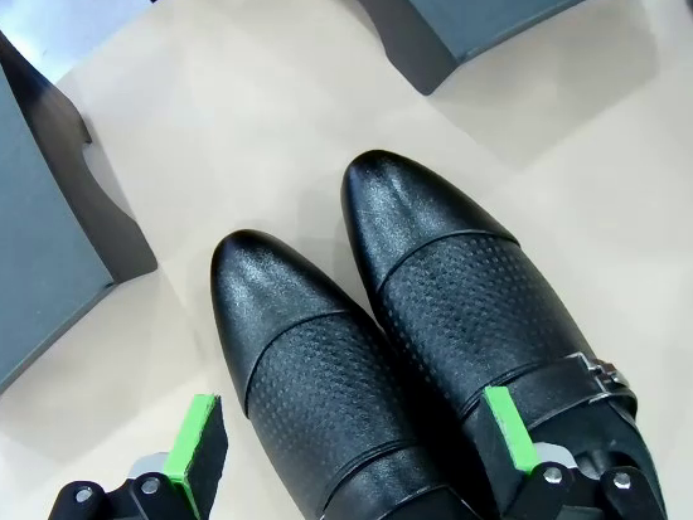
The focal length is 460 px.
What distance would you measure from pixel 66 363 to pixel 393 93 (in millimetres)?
288

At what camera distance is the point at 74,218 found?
8.24 inches

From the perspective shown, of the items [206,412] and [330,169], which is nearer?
[206,412]

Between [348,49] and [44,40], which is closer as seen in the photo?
[348,49]

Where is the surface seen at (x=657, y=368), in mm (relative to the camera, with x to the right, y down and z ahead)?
(189, 65, 228)

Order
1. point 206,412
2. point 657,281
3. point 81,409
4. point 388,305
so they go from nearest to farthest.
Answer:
point 206,412
point 388,305
point 657,281
point 81,409

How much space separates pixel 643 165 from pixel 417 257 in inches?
6.85

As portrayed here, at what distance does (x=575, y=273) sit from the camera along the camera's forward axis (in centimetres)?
24.4

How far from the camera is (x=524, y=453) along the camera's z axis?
3.88 inches

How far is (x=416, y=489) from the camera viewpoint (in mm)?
151

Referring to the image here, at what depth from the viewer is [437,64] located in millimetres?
230

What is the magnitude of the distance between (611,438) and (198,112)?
0.302 meters

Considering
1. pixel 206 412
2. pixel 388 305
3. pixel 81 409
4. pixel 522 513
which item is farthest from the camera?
pixel 81 409

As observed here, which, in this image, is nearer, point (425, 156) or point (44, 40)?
point (425, 156)

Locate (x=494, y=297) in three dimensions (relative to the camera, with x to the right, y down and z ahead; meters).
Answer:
(0.065, 0.016, 0.194)

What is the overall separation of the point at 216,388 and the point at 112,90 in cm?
23.7

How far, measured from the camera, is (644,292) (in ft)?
0.775

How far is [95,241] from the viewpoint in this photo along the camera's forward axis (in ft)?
0.710

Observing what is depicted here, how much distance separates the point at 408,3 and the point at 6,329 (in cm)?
28.4

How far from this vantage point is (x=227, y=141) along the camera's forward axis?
0.284m

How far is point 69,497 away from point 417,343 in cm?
15.3

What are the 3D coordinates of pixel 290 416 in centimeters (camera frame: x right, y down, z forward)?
(-2.5, 7.0, 19.6)

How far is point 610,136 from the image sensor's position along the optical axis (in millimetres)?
253
